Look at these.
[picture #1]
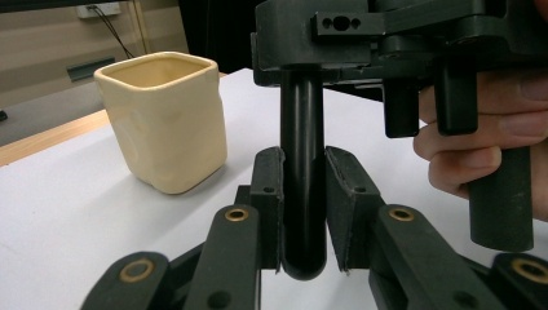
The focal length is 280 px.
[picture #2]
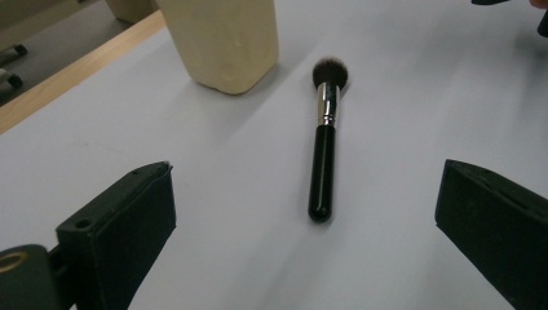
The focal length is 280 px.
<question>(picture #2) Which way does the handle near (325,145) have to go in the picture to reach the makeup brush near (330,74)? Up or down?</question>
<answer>up</answer>
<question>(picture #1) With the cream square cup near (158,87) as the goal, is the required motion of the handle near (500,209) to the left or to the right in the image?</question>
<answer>left</answer>
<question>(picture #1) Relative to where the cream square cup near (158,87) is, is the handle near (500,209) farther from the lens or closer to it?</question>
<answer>closer</answer>
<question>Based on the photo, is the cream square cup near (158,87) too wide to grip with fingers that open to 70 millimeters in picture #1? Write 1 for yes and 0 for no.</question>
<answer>1</answer>
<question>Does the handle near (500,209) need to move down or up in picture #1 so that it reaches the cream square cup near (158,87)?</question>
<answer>up</answer>
